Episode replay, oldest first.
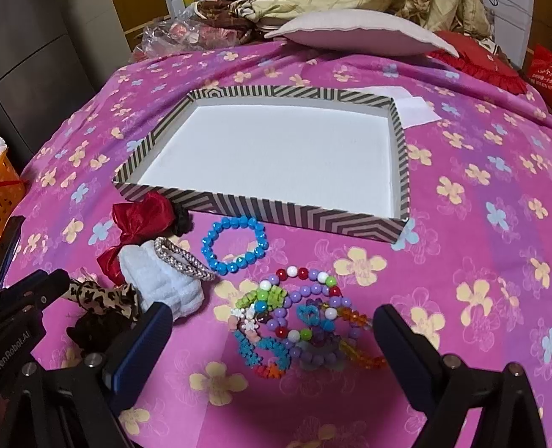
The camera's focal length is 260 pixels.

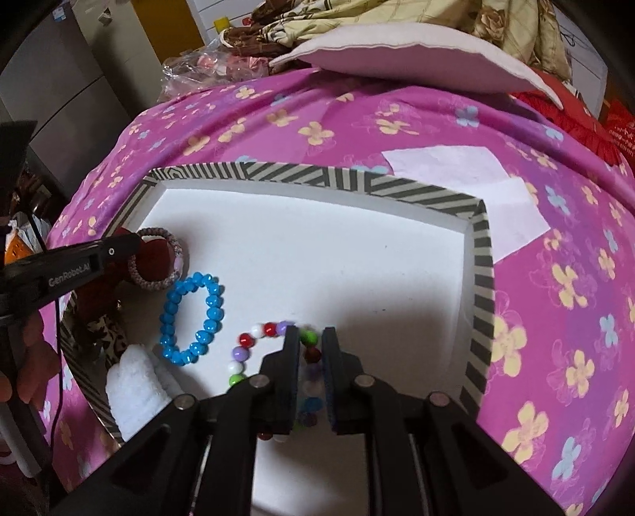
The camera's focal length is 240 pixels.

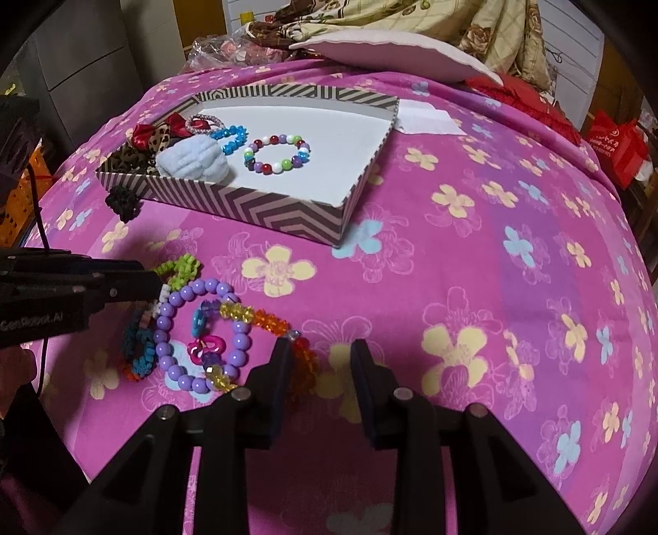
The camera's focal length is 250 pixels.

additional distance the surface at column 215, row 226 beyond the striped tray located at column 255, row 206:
1.0 inches.
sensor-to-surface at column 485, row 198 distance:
7.5 inches.
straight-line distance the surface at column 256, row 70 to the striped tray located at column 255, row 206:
24.1 inches.
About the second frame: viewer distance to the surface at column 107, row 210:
10.4 inches.
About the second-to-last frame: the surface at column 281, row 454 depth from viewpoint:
4.3 inches.
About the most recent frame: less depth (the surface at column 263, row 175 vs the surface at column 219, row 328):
The surface at column 219, row 328.
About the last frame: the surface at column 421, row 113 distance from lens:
10.7 inches.
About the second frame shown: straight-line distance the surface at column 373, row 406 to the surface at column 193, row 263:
6.8 inches.
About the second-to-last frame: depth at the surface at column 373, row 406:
2.4 inches.
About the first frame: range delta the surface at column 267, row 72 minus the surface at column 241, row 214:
8.4 inches.
